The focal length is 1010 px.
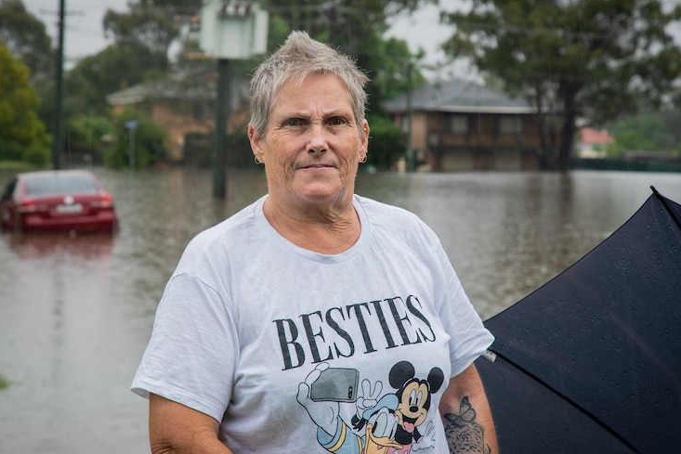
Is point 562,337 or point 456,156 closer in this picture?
point 562,337

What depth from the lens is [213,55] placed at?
983 inches

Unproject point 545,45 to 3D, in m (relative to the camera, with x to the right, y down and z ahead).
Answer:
(11.28, -10.00, 55.80)

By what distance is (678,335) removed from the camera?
294cm

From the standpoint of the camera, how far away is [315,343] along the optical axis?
2221mm

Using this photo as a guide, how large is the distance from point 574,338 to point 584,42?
55818mm

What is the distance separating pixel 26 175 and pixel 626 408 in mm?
17444

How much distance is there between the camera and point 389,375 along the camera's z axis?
2.27m

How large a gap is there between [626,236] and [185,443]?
1537mm

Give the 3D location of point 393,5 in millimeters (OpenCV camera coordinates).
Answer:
(3022, -12679, 57857)

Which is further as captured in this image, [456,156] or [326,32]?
[456,156]

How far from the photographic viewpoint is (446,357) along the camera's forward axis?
242 cm

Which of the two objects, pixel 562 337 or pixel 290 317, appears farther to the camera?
pixel 562 337

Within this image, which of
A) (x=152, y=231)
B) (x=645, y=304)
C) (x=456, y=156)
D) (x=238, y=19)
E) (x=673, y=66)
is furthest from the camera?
(x=456, y=156)

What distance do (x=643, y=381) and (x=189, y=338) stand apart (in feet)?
4.77

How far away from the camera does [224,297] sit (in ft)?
7.23

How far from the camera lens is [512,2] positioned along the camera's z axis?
57063 millimetres

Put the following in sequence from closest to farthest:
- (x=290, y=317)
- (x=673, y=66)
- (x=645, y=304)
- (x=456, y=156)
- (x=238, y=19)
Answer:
(x=290, y=317) < (x=645, y=304) < (x=238, y=19) < (x=673, y=66) < (x=456, y=156)

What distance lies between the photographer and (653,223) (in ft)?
9.83

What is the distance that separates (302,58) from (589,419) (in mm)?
1398

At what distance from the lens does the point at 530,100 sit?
60.9m

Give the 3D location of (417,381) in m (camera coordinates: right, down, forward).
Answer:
(0.18, 0.35, 2.33)

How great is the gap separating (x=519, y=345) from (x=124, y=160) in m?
65.3
